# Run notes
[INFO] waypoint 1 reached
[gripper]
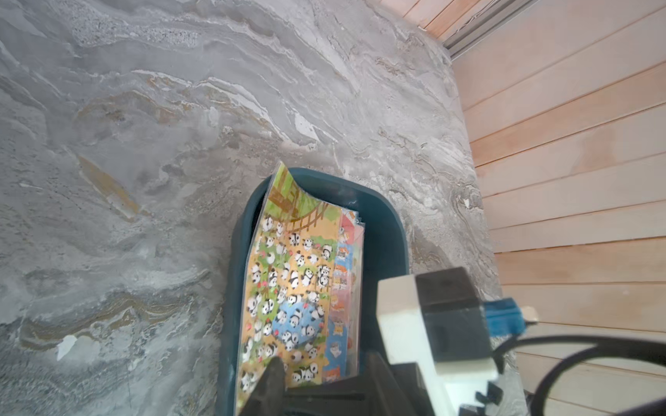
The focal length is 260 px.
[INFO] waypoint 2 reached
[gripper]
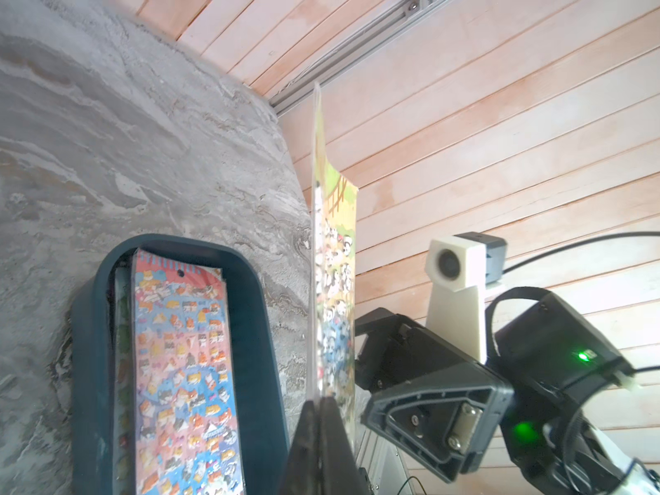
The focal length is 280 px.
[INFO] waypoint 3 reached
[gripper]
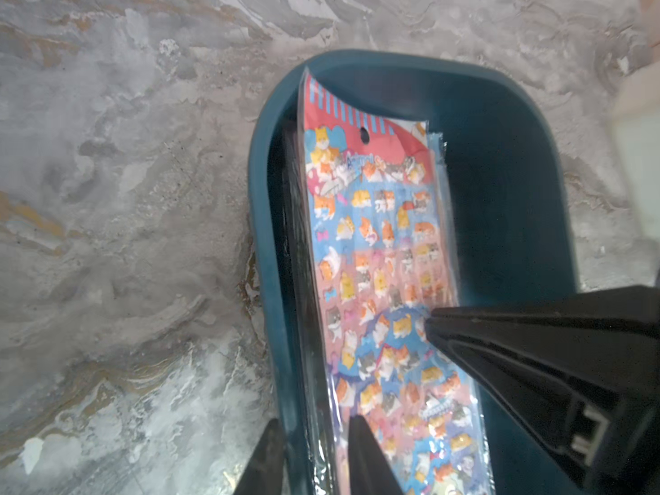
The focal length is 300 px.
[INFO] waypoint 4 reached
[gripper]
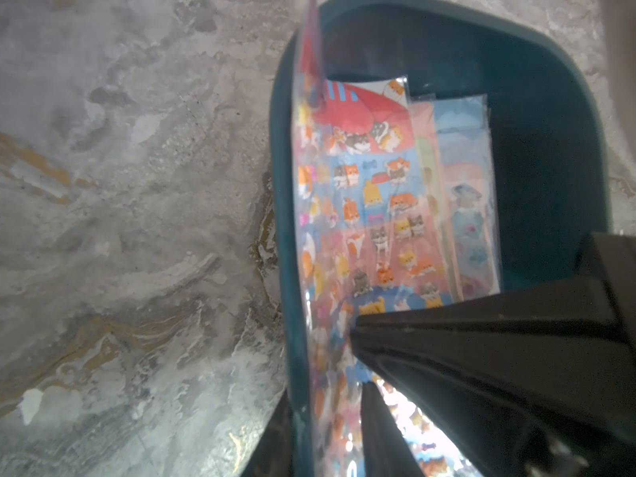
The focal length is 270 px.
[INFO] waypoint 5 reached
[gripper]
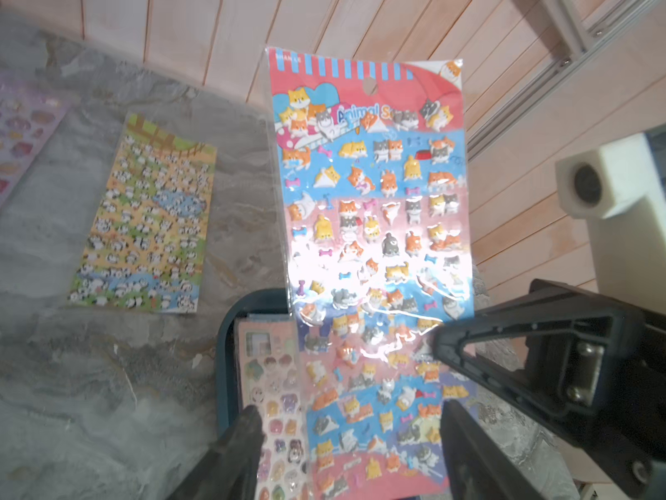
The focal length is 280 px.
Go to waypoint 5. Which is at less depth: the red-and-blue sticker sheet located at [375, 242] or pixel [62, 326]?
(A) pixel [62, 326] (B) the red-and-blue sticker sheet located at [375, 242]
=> (B)
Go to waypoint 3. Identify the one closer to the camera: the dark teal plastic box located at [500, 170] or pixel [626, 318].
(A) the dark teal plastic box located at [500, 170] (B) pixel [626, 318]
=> (B)
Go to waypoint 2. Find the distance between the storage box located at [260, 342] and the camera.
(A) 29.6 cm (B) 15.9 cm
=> (A)
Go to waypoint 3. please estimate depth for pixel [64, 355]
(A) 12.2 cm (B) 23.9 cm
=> (A)
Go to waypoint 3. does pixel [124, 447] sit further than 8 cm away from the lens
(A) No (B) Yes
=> (B)
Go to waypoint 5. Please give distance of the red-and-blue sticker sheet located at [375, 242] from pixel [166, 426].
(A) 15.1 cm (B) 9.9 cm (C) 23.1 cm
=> (C)
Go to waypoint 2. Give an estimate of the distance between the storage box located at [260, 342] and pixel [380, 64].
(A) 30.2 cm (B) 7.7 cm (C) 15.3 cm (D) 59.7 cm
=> (D)
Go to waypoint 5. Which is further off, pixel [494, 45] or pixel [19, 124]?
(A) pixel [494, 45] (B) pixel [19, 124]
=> (A)
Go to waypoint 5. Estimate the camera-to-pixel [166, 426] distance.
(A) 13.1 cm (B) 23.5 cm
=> (B)
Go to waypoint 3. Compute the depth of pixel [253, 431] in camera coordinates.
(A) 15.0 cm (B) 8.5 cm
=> (A)
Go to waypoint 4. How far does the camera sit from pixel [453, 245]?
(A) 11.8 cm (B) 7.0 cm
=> (A)
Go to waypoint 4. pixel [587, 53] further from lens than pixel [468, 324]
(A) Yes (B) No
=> (A)
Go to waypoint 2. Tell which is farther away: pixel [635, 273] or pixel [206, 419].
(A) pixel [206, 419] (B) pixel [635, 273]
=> (B)
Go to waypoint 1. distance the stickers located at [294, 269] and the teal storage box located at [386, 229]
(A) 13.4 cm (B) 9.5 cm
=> (B)
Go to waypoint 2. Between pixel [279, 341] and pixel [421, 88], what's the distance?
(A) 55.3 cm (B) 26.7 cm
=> (A)
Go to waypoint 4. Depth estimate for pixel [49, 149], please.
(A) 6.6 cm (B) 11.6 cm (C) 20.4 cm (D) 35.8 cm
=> (B)
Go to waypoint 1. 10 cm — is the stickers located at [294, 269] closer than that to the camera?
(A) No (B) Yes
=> (A)
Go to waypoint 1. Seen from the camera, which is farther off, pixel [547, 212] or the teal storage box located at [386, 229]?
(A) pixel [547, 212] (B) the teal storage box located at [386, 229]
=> (A)
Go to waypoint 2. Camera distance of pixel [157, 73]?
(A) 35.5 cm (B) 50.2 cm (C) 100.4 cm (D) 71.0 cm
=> (A)
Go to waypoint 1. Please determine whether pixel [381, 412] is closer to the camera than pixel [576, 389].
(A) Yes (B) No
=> (A)
